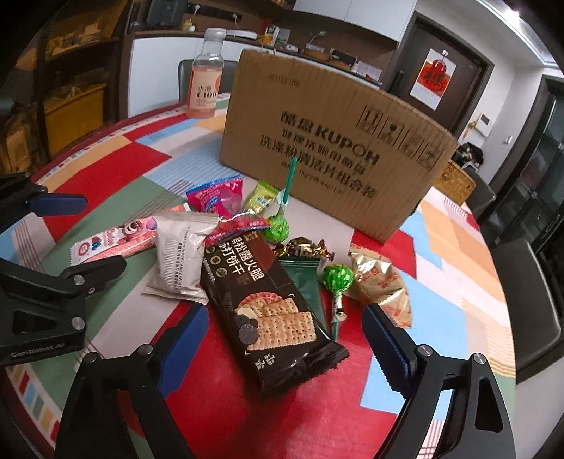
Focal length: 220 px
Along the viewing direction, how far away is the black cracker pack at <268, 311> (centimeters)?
13.0 centimeters.
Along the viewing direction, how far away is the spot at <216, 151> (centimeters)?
28.2 centimeters.
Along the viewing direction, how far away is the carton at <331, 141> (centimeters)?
18.8 centimeters.
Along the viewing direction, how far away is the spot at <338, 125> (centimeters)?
17.5 centimeters.
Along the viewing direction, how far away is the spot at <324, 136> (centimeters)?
18.7 centimeters.
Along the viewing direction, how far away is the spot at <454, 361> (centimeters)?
5.6 centimeters.
